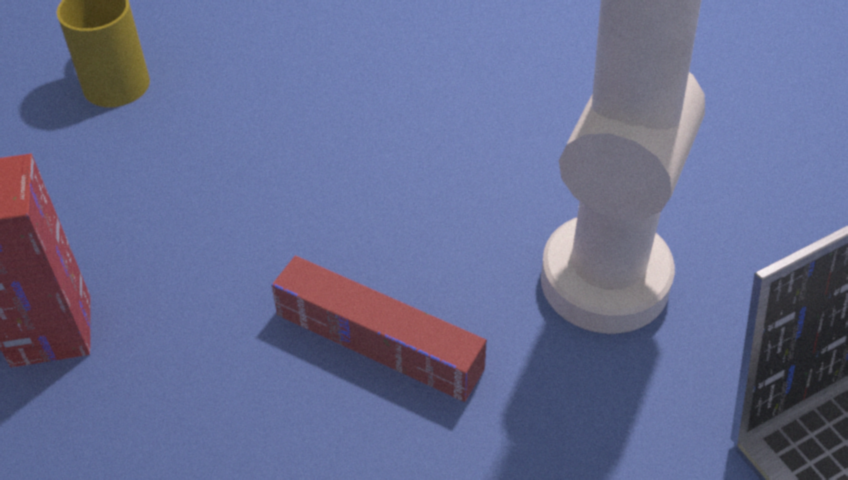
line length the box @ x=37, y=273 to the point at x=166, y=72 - 0.394 m
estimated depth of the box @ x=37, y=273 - 0.861 m
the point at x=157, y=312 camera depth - 0.985 m
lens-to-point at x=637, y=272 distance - 0.943 m
